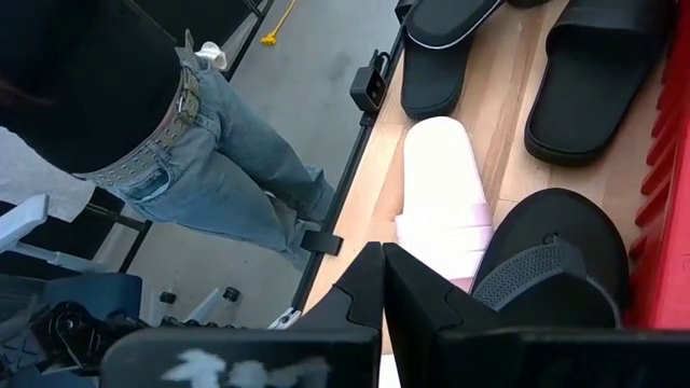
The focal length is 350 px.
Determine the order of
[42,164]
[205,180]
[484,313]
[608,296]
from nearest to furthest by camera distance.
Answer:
[484,313], [608,296], [205,180], [42,164]

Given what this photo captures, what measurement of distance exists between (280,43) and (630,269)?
222.0 centimetres

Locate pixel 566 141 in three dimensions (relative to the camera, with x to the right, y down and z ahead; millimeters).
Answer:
(224, -56, 352)

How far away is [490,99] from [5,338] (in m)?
0.624

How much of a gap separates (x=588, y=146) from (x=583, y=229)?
10.2cm

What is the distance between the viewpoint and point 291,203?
1120 mm

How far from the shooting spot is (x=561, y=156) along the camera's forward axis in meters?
0.354

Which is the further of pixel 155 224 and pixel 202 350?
pixel 155 224

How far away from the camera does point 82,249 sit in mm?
2055

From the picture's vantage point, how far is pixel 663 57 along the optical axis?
0.357 metres

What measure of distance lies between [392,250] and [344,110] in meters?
1.656

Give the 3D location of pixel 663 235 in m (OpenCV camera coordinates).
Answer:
(0.141, 0.017, 0.153)

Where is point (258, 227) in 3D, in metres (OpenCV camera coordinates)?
(-0.242, 0.086, 0.952)

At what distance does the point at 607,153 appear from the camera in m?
0.353

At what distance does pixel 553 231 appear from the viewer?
29.6cm

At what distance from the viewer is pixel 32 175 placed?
171.6 cm

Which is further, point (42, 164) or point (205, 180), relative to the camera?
point (42, 164)

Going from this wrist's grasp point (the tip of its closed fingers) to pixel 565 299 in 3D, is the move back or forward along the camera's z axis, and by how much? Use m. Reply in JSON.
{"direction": "forward", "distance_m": 0.144}

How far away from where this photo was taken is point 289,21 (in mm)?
2219

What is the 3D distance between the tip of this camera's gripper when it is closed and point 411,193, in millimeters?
294

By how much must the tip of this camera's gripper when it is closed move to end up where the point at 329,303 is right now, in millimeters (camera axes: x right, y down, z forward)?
(-14, 2, -43)

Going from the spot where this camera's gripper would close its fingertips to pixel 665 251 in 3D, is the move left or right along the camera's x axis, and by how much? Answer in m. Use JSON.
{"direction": "right", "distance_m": 0.125}

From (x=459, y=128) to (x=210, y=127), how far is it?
548mm

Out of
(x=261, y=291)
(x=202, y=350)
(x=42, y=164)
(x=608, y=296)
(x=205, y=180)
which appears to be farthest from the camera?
(x=42, y=164)

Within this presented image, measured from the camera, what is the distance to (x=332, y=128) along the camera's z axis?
168.3 cm

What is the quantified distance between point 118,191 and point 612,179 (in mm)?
800

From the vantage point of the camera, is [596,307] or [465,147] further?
[465,147]
